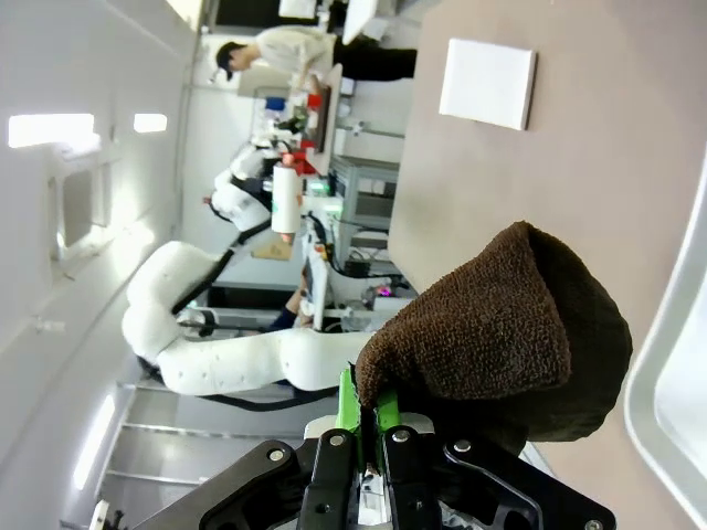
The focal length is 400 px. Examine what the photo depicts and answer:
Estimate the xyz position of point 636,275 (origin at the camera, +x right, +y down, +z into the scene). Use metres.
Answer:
(0.242, 0.002, 0.287)

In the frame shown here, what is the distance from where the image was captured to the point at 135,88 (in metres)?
3.12

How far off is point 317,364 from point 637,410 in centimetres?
57.1

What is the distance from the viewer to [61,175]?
2.10 m

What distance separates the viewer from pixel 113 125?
282.2cm

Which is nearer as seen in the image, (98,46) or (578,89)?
(578,89)

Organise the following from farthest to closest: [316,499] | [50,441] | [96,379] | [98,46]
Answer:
1. [96,379]
2. [98,46]
3. [50,441]
4. [316,499]

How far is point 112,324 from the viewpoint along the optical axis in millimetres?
3190

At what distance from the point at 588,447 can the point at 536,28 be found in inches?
19.46

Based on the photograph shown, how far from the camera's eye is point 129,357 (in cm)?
364.5

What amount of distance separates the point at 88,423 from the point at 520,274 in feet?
11.40

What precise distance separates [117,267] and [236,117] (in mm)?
3002

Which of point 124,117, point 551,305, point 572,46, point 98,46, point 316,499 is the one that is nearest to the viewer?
point 316,499

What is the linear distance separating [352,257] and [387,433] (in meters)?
2.25

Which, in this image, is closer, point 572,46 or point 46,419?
point 572,46

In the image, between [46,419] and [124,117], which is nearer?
[46,419]

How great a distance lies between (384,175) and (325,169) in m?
0.33

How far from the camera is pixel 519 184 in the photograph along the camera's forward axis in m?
0.47

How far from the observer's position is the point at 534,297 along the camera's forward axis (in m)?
0.12

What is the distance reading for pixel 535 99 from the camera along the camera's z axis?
43.3 cm

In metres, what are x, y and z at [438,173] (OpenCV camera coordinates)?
(0.154, -0.182, 0.717)

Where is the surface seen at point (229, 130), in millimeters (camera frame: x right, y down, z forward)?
(-1772, -2019, 5318)

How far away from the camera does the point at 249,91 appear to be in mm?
5266
